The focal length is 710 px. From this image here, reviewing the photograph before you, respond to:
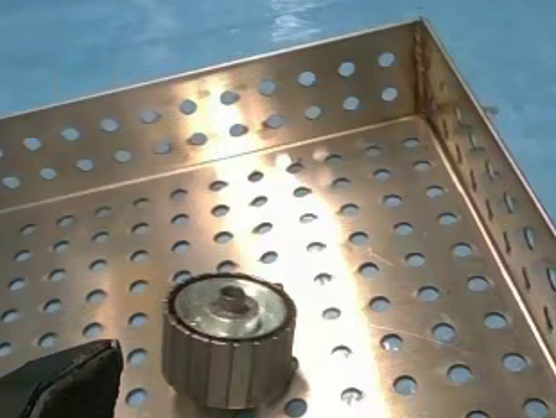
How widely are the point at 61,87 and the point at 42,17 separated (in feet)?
0.268

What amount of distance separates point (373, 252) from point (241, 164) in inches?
2.68

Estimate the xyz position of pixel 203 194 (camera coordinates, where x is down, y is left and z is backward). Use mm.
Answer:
(-5, 26, -253)

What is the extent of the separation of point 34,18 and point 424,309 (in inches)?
11.18

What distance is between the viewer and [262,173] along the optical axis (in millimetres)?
254

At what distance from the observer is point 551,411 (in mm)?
167

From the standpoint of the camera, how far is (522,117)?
25.2 cm

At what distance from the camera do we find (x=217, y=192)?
0.252m

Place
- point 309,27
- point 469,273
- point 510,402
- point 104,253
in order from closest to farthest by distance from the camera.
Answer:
point 510,402
point 469,273
point 104,253
point 309,27

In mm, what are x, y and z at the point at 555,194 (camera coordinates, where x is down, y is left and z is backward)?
(-4, -87, -222)

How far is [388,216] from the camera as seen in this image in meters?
0.227

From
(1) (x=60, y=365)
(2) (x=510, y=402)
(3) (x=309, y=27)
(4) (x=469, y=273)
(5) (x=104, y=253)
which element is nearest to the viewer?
(1) (x=60, y=365)

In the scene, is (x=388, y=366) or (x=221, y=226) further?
(x=221, y=226)

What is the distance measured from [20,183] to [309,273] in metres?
0.117

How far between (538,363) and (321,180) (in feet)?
0.323

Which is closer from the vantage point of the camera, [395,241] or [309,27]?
[395,241]

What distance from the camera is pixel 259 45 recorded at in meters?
0.319

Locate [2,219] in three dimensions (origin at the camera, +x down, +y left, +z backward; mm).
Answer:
(4, 102, -263)

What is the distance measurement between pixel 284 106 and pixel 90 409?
0.176 m

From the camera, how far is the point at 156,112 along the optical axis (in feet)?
0.819

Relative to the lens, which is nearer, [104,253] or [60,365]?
[60,365]

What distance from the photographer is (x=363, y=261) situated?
8.47 inches

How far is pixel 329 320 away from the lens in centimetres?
20.2
